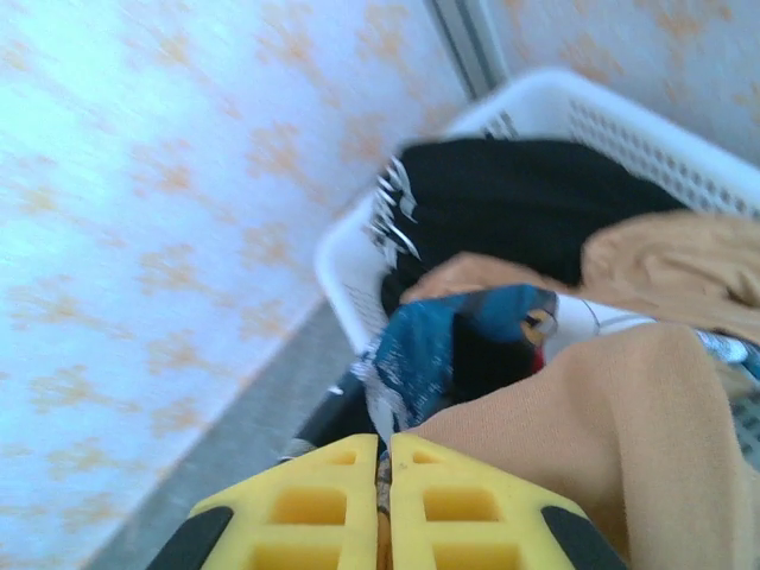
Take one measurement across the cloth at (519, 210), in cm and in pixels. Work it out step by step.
Actual span ~ 21.7 cm
Opposite edges: (374, 233), (660, 188)
Span in pixels = sqrt((660 - 374)**2 + (233 - 188)**2) = 290 px
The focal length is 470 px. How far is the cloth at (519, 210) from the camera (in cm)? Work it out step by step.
Depth = focal length * actual span / span in pixels = 470 * 21.7 / 290 = 35.2 cm
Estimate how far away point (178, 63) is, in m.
0.33
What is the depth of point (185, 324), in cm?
45.1
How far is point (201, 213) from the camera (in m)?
0.40
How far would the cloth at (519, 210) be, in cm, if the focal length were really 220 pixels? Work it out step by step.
Depth = focal length * actual span / span in pixels = 220 * 21.7 / 290 = 16.5 cm
